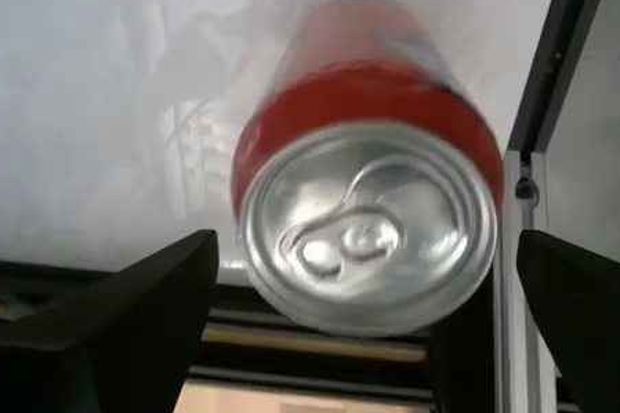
The separation between the fingertips and the red aluminium soda can near 366,188 measures 1.9 cm.
